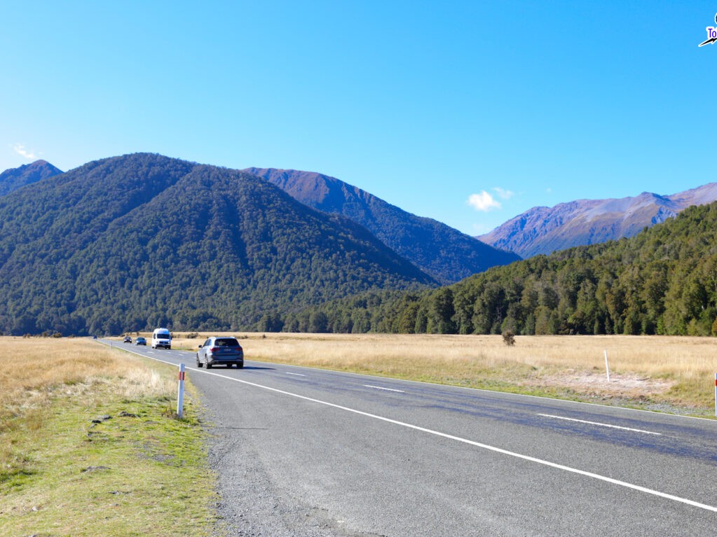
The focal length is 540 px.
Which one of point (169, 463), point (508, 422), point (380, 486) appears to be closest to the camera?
point (380, 486)

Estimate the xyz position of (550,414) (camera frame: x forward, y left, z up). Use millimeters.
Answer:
(13533, -4888, -3713)

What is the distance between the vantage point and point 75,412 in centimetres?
1335

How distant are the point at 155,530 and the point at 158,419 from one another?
770cm

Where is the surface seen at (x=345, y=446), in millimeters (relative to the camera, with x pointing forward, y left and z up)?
(9628, 234, -3187)

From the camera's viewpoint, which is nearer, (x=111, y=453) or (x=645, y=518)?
(x=645, y=518)

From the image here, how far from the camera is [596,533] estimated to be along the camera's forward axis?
17.0 feet

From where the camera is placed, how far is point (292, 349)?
50.3m

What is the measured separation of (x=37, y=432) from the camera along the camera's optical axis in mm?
10850

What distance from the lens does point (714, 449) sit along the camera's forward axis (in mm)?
9002

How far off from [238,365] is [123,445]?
23.7 meters

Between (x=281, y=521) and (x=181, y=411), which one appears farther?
(x=181, y=411)

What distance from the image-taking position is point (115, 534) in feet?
17.1

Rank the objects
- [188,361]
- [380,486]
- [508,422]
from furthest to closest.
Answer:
[188,361] → [508,422] → [380,486]

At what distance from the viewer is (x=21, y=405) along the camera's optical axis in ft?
47.4

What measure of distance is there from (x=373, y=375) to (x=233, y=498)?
22621 mm

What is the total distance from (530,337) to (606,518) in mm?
72924

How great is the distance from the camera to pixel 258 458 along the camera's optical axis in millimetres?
8929

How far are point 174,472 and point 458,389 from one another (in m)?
14.4

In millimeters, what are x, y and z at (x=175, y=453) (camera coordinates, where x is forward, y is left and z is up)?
(9240, 3103, -3148)

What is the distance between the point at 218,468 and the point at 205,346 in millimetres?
26712

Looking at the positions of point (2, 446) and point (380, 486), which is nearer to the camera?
point (380, 486)

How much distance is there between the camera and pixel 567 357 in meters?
30.3
